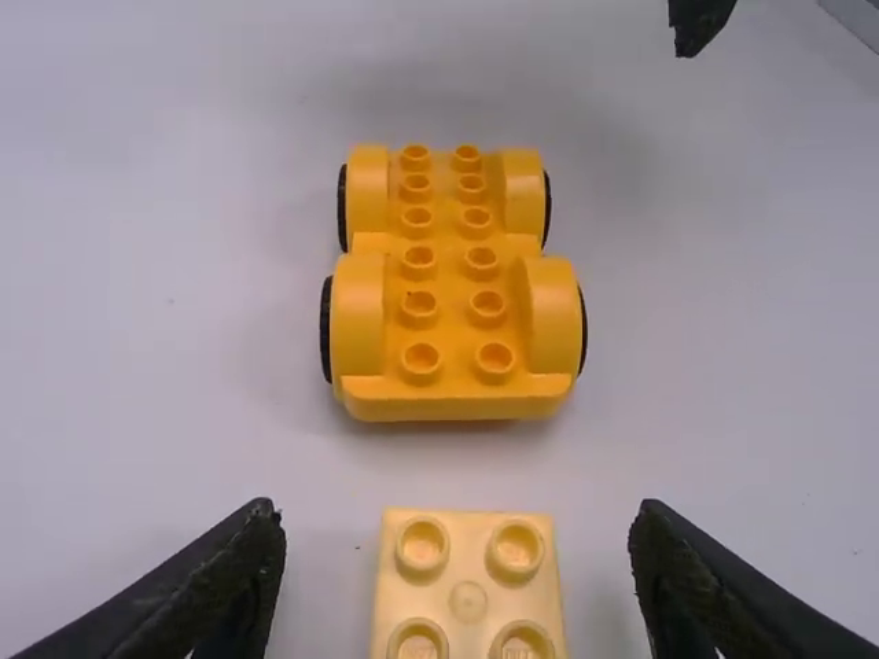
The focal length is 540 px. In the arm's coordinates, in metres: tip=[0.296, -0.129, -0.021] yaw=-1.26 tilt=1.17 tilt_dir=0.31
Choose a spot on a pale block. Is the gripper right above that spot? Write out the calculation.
Pale block: pixel (470, 585)
Where the gripper would land: (453, 535)
Error right in the picture ≈ 0.002 m
Error up in the picture ≈ -0.009 m
Picture right, in the arm's axes = (cos(yaw), sin(yaw)) = (cos(-1.26), sin(-1.26)) = (0.306, -0.952)
Picture up, in the arm's axes = (-sin(yaw), cos(yaw)) = (0.952, 0.306)
Move = error right * picture right + error up * picture up = 0.002 * (0.306, -0.952) + (-0.009) * (0.952, 0.306) = (-0.008, -0.005) m
New position = tip + move = (0.296, -0.129) + (-0.008, -0.005) = (0.288, -0.134) m
Length of the move = sqrt((-0.008)^2 + (-0.005)^2) = 0.009 m
Lined up (within 0.02 m)? 0.009 < 0.02, so yes
